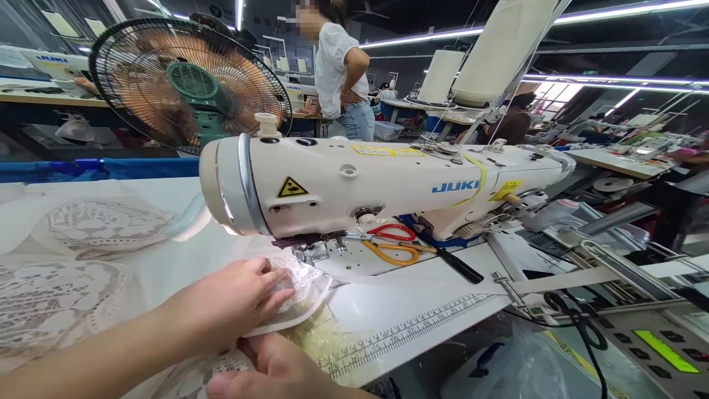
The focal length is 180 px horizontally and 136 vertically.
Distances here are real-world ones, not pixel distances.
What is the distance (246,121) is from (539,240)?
3.345 ft

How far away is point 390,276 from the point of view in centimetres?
29.1

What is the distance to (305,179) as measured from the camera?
0.130 meters

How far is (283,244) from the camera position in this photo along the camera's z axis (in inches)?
7.14

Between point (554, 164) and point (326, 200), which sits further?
point (554, 164)

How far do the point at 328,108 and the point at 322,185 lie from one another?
3.865 feet

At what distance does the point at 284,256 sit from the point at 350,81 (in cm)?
105.9

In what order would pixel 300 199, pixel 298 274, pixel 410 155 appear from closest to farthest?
pixel 300 199 → pixel 410 155 → pixel 298 274

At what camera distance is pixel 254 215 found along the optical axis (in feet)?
0.411

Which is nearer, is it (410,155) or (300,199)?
(300,199)

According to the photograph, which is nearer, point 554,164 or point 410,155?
point 410,155

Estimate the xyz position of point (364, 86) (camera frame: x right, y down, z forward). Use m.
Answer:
(0.007, -0.847, 0.992)

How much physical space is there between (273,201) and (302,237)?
3.35 inches

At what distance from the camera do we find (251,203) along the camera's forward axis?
120 mm

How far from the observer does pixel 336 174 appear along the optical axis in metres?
0.138

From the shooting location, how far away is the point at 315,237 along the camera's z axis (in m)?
0.200

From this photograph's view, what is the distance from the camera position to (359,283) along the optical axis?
27.3cm

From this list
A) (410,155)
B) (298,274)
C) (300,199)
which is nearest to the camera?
(300,199)

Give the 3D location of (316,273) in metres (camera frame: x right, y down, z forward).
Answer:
(-0.068, 0.143, 0.257)

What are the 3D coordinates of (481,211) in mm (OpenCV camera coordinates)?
(189, 25, 281)

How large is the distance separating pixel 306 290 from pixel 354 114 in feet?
3.845

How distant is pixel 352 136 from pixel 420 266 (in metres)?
1.098

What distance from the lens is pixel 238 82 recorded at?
0.571 metres
